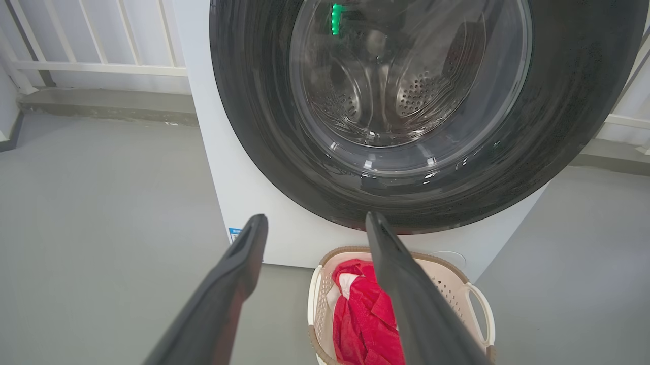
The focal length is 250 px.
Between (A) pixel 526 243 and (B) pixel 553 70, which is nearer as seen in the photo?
(B) pixel 553 70

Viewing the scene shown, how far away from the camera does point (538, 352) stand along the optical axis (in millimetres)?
543

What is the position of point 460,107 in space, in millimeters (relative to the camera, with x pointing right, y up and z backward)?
(222, 141, -403)

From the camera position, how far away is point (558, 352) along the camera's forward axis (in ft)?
1.801

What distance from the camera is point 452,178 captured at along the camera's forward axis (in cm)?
42.8

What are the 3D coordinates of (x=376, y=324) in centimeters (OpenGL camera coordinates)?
(9.4, -24.5, -45.4)

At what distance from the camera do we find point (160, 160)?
34.78 inches

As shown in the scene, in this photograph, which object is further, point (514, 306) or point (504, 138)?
point (514, 306)

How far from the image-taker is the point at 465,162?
41.8 cm

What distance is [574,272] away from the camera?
2.453 feet

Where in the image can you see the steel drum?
(411, 92)

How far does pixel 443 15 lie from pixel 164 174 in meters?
0.882

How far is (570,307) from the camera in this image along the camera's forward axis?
64.8 centimetres

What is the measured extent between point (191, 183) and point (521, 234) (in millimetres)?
1140

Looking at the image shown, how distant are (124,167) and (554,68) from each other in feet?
3.663

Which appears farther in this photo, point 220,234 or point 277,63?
point 220,234

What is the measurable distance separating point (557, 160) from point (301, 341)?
54.0 cm

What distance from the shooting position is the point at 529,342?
0.559 metres
